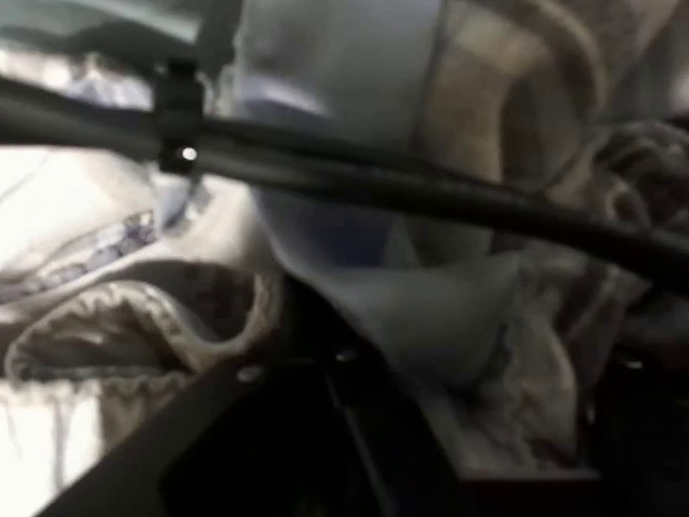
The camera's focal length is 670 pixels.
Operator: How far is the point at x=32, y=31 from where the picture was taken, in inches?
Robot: 5.1 in.
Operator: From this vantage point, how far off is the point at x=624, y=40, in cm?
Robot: 11.7 cm.
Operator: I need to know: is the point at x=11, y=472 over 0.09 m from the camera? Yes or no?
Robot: Yes.
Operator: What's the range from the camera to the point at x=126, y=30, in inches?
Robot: 5.2 in.
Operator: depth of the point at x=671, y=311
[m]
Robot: 0.129 m.
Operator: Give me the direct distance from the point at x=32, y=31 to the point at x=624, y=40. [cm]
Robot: 11.0 cm.
